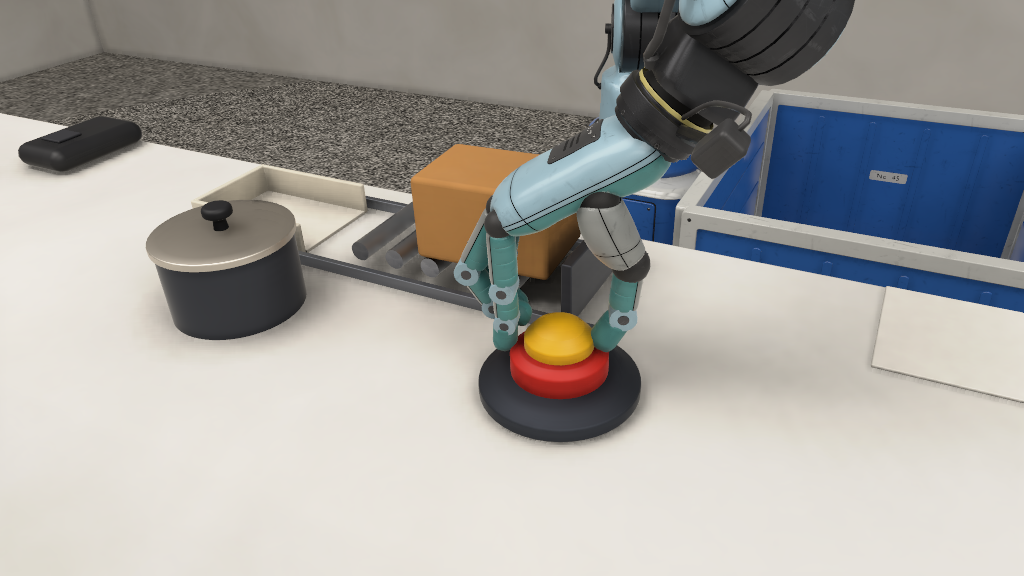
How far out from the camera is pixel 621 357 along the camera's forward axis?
0.594 meters

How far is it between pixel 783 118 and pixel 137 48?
4192mm

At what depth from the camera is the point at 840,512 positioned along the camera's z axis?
0.479 metres

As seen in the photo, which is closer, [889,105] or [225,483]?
[225,483]

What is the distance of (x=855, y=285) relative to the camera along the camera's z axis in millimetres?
704

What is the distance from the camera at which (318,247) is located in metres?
0.802

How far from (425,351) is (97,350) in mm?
283

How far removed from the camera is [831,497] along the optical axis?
49.0 centimetres

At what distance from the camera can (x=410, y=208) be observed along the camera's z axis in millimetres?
803

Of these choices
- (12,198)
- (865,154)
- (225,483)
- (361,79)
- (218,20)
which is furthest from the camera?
(218,20)

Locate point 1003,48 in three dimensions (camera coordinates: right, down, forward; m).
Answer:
(1.619, -0.789, 2.529)

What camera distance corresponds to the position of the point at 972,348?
24.11 inches

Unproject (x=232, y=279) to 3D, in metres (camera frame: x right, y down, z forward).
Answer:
(-0.232, -0.007, 0.637)

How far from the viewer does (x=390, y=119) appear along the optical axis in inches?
133.76

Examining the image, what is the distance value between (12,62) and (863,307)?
4771 mm

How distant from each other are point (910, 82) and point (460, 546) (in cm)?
279.9

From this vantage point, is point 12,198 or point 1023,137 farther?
point 1023,137

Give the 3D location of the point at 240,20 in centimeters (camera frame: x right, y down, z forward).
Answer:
(-141.3, -139.2, 399.4)

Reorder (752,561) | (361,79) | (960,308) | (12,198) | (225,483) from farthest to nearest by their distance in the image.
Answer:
(361,79) > (12,198) > (960,308) > (225,483) > (752,561)

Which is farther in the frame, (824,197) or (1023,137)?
(824,197)

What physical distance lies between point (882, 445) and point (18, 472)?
599 mm

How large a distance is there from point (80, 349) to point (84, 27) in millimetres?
4637

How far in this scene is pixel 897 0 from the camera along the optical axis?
102.43 inches
